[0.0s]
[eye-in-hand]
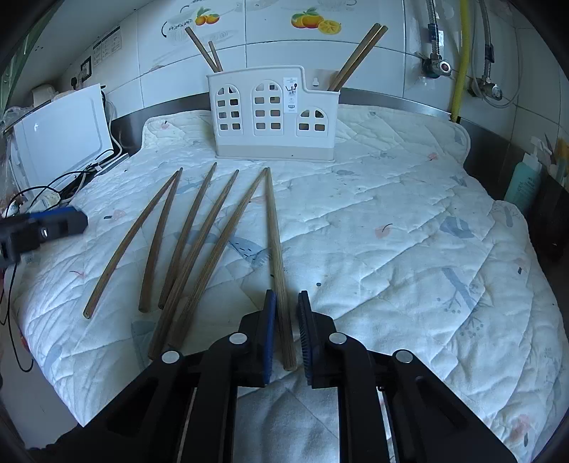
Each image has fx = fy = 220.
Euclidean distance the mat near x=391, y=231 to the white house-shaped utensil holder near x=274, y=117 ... 21.7cm
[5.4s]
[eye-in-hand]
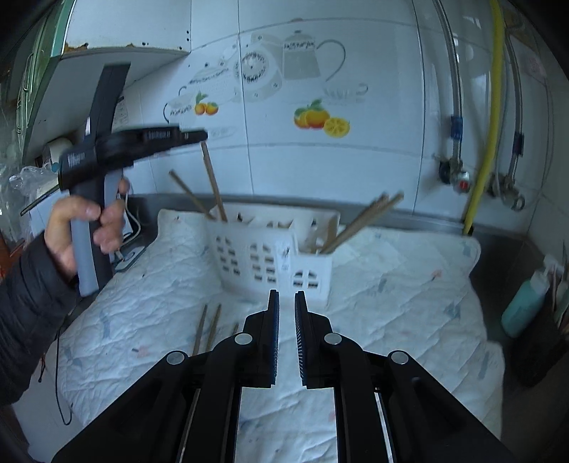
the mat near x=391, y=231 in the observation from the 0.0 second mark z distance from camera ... 17.7cm
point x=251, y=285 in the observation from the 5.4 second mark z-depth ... 34.5cm
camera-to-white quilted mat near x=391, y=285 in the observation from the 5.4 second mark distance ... 36.1cm
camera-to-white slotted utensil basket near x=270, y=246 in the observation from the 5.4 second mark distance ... 28.7cm
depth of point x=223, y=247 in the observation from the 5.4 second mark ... 32.4cm
